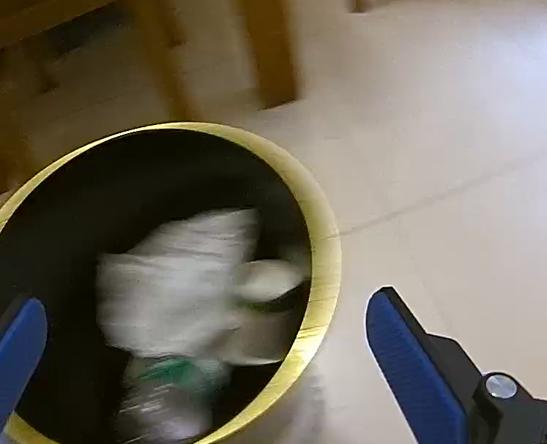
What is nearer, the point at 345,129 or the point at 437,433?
the point at 437,433

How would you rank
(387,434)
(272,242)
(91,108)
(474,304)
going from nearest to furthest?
(272,242) → (387,434) → (474,304) → (91,108)

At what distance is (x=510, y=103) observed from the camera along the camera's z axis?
0.893 m

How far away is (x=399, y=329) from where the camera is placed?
0.332 ft

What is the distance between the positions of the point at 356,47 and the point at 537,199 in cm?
58.7

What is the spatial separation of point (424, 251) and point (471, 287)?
4.12 inches

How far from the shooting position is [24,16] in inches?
23.80

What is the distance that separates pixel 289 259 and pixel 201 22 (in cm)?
110.4

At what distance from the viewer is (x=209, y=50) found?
45.33 inches

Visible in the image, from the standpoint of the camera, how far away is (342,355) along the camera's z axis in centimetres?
65.3

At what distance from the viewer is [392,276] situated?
2.343 ft

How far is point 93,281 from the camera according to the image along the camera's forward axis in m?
0.379

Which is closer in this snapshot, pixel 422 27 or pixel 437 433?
pixel 437 433

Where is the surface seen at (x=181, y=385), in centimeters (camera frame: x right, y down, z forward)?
(-6.8, 12.8, 32.8)

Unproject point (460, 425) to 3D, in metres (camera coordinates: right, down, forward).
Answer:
(0.035, 0.038, 0.072)

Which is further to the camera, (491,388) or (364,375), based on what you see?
(364,375)

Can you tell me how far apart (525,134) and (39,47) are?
1304 millimetres

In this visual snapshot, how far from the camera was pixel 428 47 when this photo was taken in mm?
1034

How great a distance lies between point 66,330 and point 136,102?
0.835m

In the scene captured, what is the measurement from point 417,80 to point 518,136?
27.3 cm

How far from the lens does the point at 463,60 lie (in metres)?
0.993

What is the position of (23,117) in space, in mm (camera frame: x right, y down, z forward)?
(-710, -291, 1119)

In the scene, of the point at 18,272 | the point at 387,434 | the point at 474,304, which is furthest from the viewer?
the point at 474,304
